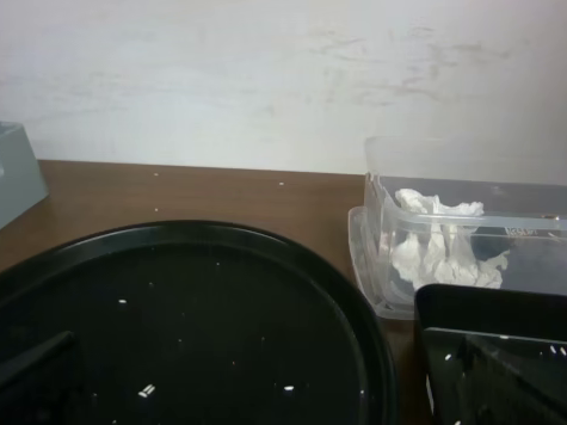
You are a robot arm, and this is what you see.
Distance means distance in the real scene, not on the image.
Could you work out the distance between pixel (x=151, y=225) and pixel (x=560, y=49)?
22.1 inches.
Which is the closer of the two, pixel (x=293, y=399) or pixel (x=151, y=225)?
Pixel (x=293, y=399).
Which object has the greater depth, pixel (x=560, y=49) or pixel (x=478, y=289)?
Pixel (x=560, y=49).
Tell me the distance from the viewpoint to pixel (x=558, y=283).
12.5 inches.
